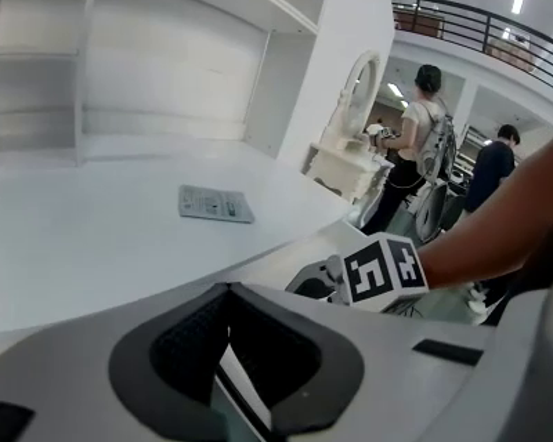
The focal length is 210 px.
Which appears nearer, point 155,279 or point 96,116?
point 155,279

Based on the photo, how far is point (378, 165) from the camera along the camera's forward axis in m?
1.616

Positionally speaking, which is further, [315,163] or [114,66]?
[315,163]

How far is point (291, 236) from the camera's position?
430mm

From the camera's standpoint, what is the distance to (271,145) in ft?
2.801

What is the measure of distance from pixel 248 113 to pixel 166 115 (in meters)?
0.396

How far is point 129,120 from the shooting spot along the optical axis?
51.2 centimetres

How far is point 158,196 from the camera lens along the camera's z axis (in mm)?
364

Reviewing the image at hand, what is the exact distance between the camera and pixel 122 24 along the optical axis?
320mm

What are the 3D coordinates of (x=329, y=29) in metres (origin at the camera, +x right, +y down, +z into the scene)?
(0.372, -1.058, 0.913)

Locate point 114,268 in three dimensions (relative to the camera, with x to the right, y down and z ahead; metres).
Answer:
(-0.199, 0.070, 0.215)

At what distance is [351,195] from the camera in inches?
57.01

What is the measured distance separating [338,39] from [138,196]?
4.704ft

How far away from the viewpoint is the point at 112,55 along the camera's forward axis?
1.186 feet

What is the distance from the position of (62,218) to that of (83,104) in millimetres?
448

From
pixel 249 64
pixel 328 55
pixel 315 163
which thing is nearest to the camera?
pixel 249 64

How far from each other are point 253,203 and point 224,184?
0.095 meters

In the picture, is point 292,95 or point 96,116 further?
point 292,95

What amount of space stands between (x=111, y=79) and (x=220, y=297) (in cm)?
70.7

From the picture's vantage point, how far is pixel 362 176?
138.7 centimetres

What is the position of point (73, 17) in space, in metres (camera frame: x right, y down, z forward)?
(-0.502, -0.523, 0.212)

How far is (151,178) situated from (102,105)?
13.88 inches

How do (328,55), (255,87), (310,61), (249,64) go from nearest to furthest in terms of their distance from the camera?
(310,61) → (249,64) → (255,87) → (328,55)
